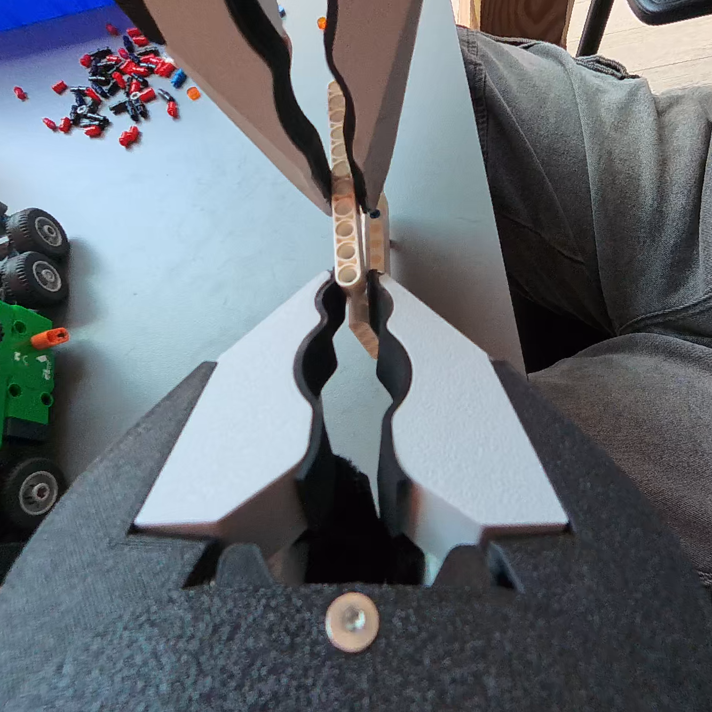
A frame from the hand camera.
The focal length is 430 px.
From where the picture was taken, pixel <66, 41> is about 13.4 inches away.
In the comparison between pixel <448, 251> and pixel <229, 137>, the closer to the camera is pixel <448, 251>.
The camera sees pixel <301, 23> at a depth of 11.3 inches.
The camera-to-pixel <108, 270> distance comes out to 9.7 inches.
